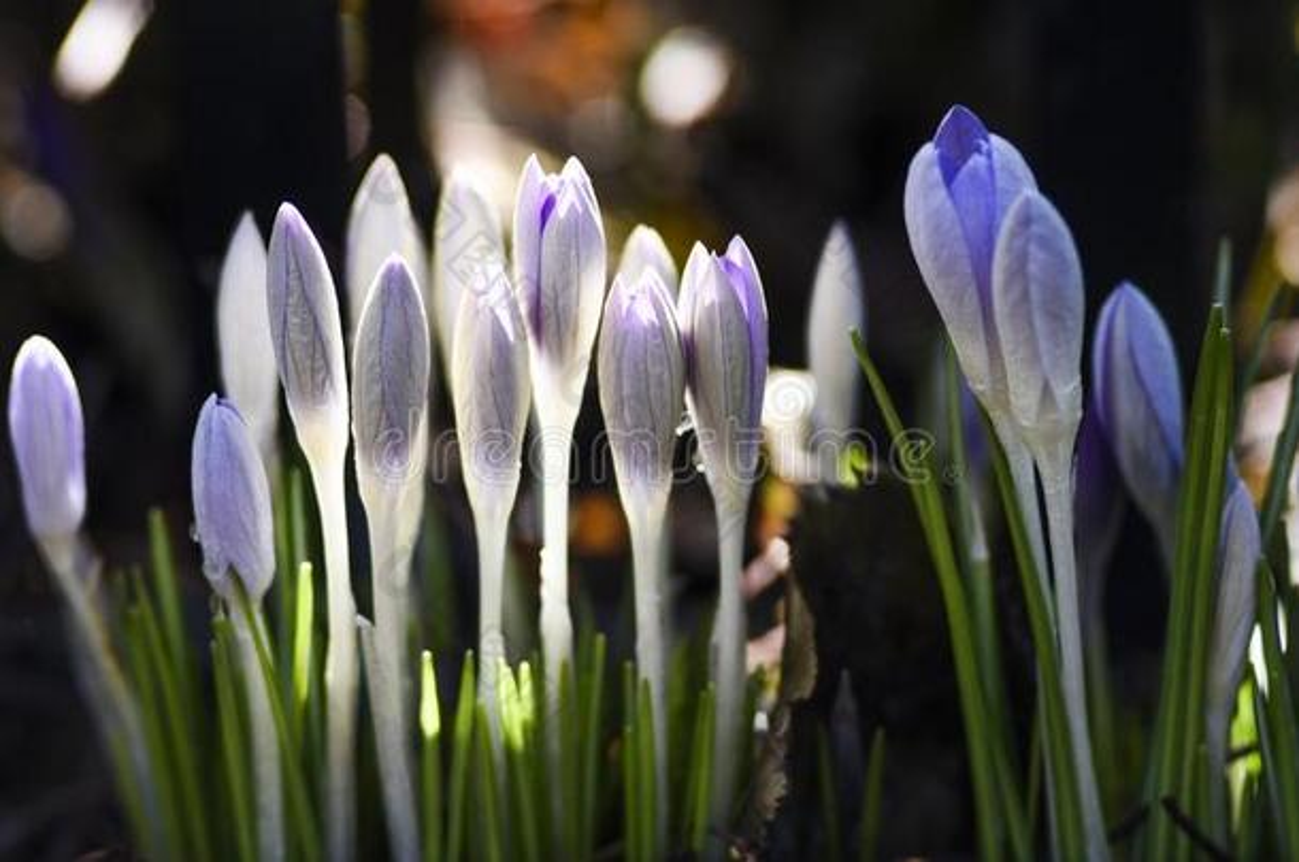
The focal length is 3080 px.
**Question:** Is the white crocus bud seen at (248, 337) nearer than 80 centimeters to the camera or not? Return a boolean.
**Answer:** True

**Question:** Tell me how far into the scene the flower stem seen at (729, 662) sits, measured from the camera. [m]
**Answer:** 0.505 meters

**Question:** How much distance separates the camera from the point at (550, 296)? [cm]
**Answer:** 48.0 centimeters

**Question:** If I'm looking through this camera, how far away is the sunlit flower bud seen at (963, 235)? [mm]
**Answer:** 455 millimeters

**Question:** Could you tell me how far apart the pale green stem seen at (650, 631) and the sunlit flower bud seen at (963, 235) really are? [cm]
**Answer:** 8.9 centimeters

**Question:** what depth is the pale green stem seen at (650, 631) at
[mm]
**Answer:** 499 millimeters

